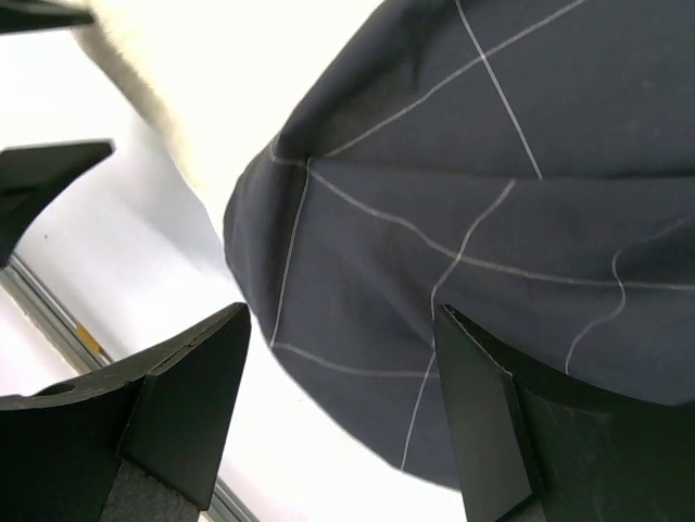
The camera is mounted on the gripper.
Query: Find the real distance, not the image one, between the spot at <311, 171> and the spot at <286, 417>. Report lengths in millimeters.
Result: around 254 mm
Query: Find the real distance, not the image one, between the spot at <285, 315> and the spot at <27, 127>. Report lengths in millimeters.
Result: around 359 mm
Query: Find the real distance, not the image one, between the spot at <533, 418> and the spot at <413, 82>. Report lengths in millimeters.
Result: around 153 mm
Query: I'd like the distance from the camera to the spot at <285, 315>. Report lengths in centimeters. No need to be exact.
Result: around 24 cm
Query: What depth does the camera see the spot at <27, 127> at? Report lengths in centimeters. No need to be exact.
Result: around 40 cm
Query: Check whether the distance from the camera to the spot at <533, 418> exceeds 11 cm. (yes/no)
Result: no
